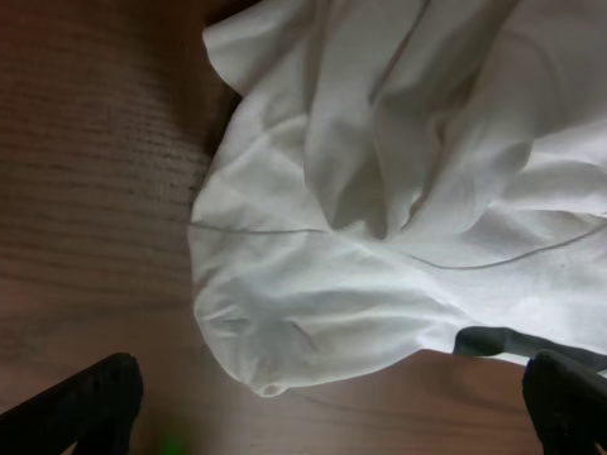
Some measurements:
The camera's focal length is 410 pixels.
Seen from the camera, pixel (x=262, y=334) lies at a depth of 0.154 m.
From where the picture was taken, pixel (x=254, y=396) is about 0.213 m away.
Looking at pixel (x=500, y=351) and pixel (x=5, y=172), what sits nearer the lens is pixel (x=5, y=172).
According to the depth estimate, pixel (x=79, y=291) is 0.172 m from the camera.
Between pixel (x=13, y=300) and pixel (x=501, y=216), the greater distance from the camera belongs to pixel (x=13, y=300).
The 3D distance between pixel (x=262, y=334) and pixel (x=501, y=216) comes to 0.093 m.
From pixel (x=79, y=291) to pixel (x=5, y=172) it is 0.053 m.
